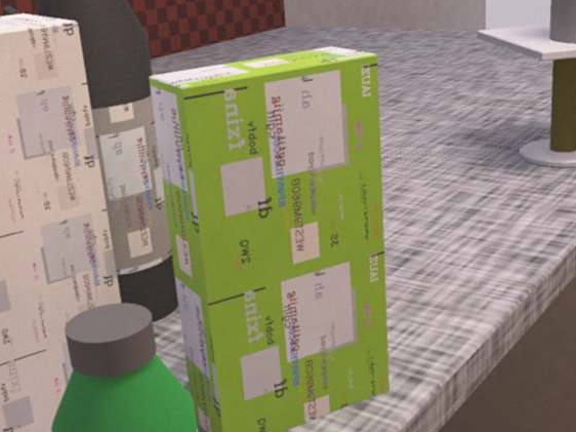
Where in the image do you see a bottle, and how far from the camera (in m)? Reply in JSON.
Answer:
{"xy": [126, 430], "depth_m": 0.279}

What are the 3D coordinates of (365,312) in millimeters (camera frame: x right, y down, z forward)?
(41, 51, 438)

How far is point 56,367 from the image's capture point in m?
0.380

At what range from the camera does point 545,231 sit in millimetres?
669

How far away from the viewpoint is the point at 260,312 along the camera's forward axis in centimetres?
40.5

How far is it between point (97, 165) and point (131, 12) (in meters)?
0.188

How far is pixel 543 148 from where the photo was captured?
86.5 centimetres

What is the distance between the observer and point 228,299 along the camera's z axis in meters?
0.394

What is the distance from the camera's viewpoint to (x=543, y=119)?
101.1cm

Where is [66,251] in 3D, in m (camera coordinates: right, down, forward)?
(-0.099, 0.016, 0.369)

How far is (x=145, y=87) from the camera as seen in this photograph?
52.7cm

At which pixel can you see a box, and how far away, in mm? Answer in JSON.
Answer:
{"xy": [276, 237], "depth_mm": 398}

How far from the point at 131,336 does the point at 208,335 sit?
0.400ft

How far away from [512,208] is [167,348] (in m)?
0.347

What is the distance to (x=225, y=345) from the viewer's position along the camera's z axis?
0.400 m
